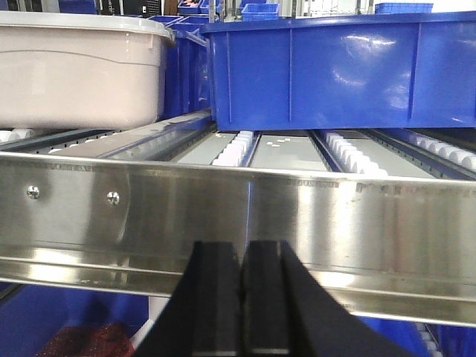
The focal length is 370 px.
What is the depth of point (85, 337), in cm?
89.7
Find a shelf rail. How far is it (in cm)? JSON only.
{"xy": [312, 216], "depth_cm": 22.9}
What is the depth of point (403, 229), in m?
0.228
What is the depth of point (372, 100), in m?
0.576
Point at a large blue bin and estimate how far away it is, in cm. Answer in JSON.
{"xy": [342, 68], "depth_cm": 56.6}
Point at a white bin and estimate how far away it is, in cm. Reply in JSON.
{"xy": [74, 71], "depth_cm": 49.5}
